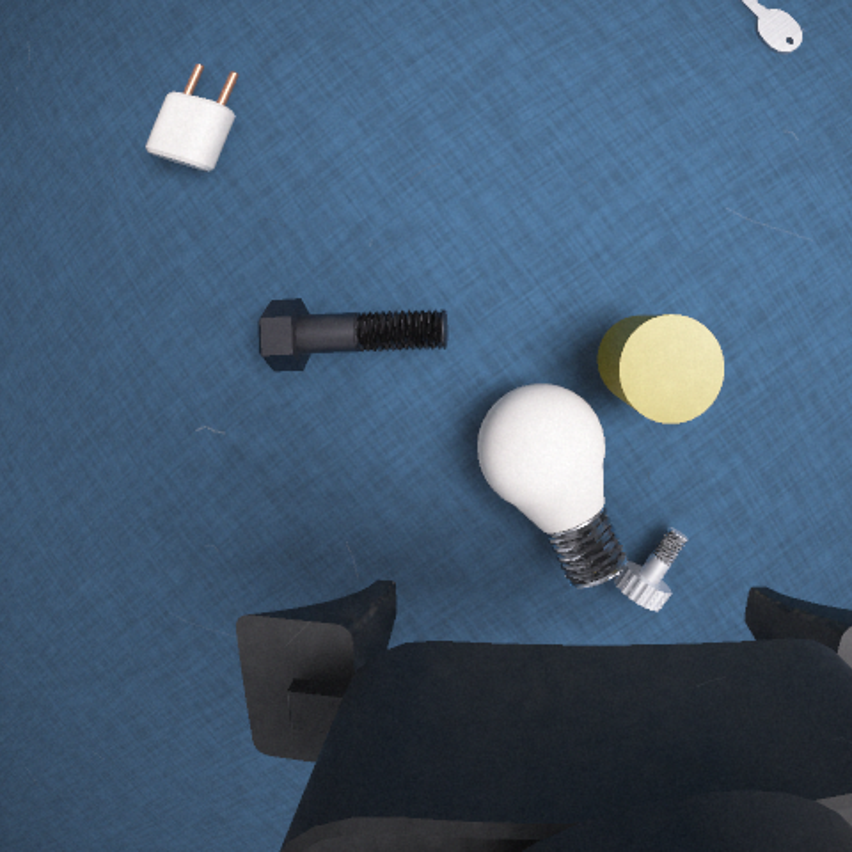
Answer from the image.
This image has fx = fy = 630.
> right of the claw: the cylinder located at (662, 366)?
yes
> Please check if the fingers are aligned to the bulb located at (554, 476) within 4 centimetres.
yes
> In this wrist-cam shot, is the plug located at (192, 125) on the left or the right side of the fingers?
left
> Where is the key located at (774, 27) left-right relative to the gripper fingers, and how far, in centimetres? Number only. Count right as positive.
+10.0
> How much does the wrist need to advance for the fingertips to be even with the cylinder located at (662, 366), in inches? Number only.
1.8
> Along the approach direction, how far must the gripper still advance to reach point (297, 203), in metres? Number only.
0.097
